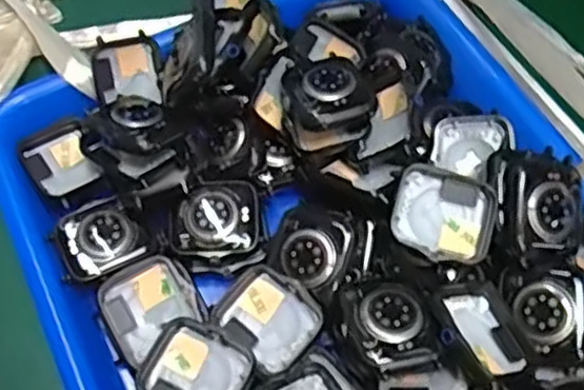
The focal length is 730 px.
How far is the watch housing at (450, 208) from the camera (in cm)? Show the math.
Endpoints: (394, 200), (493, 235)
Actual size ≈ 4.5 cm
Size in the image = sqrt((493 - 394)^2 + (235 - 200)^2) = 105 px
Distance = focal length * actual size / size in the image = 730 * 4.5 / 105 = 31.3 cm
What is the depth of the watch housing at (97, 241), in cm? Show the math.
Endpoints: (65, 268), (146, 229)
Actual size ≈ 4.1 cm
Size in the image = sqrt((146 - 65)^2 + (268 - 229)^2) = 90 px
Distance = focal length * actual size / size in the image = 730 * 4.1 / 90 = 33.3 cm
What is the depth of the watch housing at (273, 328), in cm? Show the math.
Endpoints: (235, 281), (303, 354)
Actual size ≈ 4.3 cm
Size in the image = sqrt((303 - 235)^2 + (354 - 281)^2) = 100 px
Distance = focal length * actual size / size in the image = 730 * 4.3 / 100 = 31.4 cm
